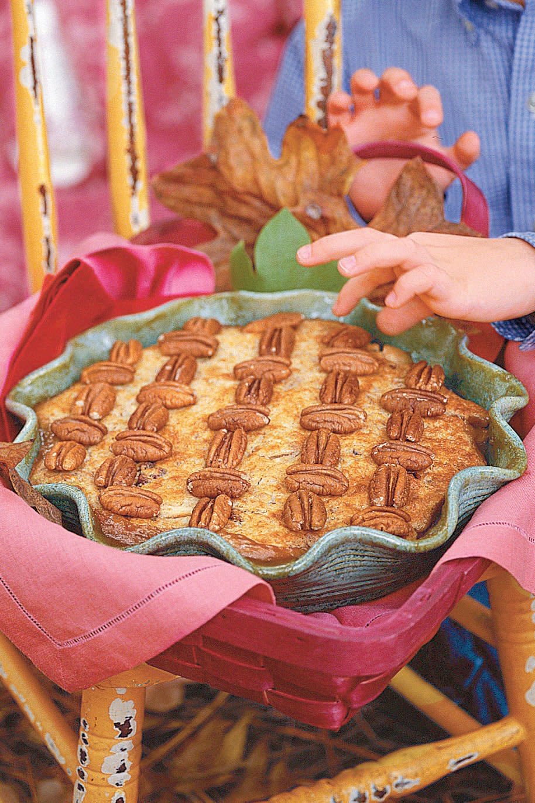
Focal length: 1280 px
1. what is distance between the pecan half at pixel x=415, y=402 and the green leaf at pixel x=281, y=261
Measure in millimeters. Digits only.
171
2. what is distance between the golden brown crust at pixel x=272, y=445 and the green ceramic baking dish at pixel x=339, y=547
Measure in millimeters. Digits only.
99
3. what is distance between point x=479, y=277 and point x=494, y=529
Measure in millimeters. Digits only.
155
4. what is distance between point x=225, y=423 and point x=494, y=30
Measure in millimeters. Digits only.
452
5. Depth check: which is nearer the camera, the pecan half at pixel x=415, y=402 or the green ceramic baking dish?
green ceramic baking dish
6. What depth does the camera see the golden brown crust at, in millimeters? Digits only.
681
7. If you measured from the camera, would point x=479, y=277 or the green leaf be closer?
point x=479, y=277
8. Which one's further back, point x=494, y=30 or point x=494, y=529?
point x=494, y=30
